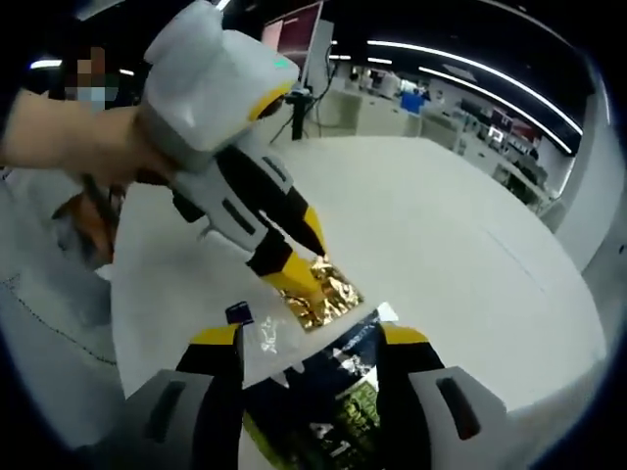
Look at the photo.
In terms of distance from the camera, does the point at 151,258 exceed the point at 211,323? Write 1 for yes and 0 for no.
1
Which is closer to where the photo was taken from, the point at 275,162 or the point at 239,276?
the point at 275,162
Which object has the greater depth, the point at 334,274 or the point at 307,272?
the point at 334,274
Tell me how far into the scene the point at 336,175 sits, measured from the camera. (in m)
approx. 0.365 metres
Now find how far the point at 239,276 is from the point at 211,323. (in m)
approx. 0.055 metres
